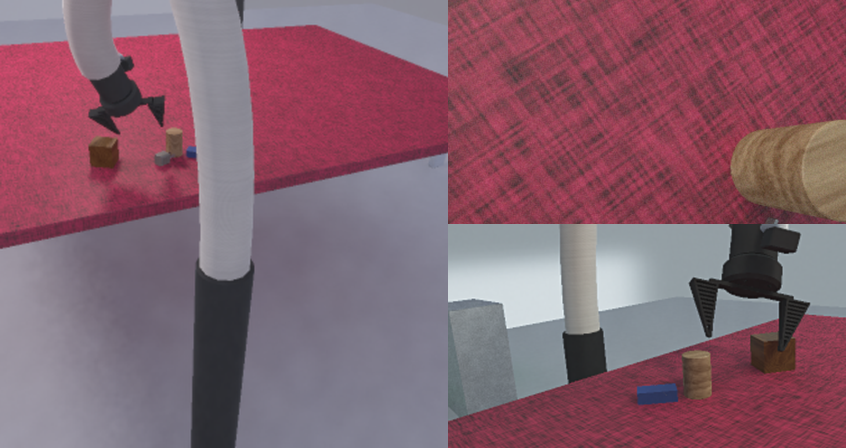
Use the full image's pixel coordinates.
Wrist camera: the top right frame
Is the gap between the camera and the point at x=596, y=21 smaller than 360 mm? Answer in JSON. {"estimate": true}
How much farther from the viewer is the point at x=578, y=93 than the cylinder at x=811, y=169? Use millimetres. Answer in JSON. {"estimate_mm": 37}
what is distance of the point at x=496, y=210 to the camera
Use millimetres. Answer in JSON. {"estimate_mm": 158}
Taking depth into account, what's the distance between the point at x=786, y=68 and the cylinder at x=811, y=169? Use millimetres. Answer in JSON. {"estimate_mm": 77}
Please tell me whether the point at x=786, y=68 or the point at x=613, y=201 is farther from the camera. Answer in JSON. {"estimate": "point at x=786, y=68"}
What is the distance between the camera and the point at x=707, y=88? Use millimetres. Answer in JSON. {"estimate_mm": 186}
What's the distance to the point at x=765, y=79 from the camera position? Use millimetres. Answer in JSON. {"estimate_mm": 194}
